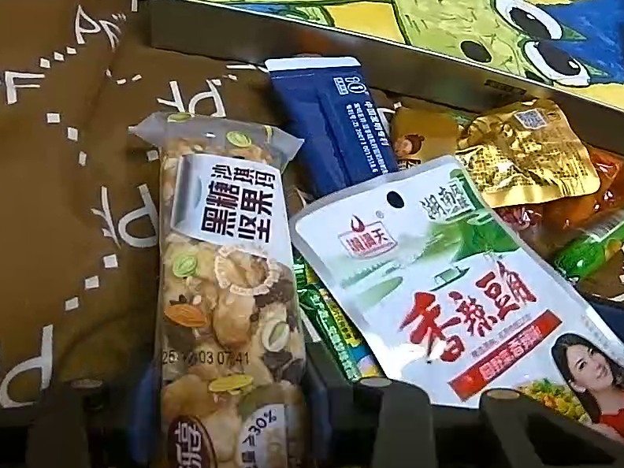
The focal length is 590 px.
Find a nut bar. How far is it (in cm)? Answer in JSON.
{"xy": [224, 326], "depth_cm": 13.1}
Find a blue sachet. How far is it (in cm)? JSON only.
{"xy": [333, 128], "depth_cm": 23.6}
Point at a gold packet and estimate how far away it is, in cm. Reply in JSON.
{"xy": [525, 153], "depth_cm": 24.4}
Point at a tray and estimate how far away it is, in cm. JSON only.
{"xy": [383, 50], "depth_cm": 26.2}
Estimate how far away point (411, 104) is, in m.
0.284
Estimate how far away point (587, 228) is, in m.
0.236
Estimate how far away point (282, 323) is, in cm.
13.4
